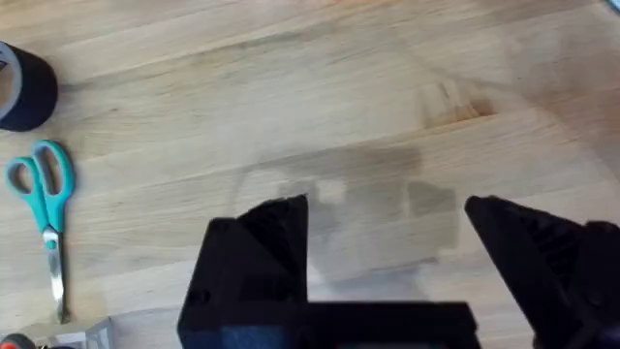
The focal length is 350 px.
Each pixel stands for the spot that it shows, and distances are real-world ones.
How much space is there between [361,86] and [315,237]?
0.569ft

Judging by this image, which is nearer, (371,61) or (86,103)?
(371,61)

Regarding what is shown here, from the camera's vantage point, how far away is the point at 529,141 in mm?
370

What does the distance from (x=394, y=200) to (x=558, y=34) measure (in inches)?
9.54

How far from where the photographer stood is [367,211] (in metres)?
0.384

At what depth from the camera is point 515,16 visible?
373mm

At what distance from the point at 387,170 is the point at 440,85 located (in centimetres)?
10.7

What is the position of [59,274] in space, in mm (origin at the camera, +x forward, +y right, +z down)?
(407, -286, 112)

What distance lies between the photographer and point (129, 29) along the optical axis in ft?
1.344

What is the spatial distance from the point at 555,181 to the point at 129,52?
49.1 cm

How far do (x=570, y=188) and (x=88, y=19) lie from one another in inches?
22.35

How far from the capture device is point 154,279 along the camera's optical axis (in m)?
0.405

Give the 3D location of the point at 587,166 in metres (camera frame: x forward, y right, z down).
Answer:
(0.365, 0.291, -0.012)

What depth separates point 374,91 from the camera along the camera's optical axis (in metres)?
0.385

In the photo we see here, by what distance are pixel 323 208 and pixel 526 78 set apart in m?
0.255

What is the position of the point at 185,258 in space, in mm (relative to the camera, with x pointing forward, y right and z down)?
(402, -138, 91)

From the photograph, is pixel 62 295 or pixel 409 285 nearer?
pixel 409 285

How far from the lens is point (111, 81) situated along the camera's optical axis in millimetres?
411

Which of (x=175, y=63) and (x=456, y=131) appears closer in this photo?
(x=456, y=131)

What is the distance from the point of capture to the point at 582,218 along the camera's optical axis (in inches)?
14.36

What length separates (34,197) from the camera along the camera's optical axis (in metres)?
0.406
